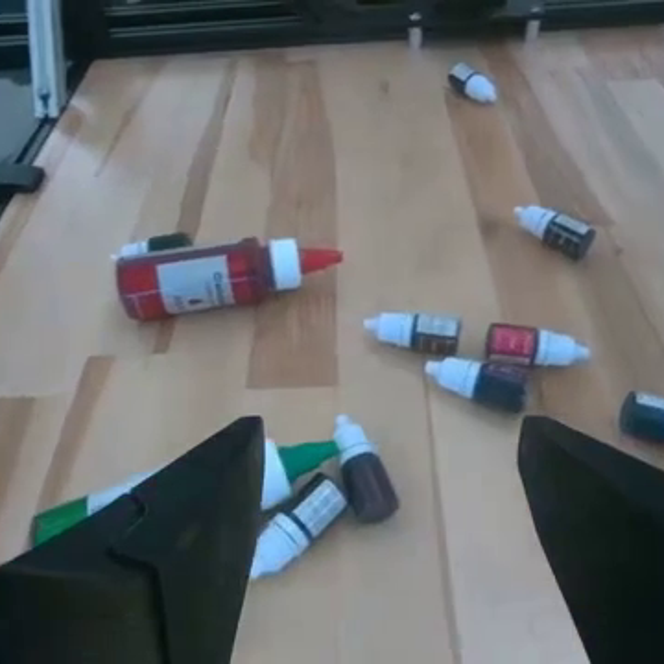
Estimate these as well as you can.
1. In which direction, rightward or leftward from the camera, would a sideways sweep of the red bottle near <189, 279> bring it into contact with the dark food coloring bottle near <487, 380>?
rightward
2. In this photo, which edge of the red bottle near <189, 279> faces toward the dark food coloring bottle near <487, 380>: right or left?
right
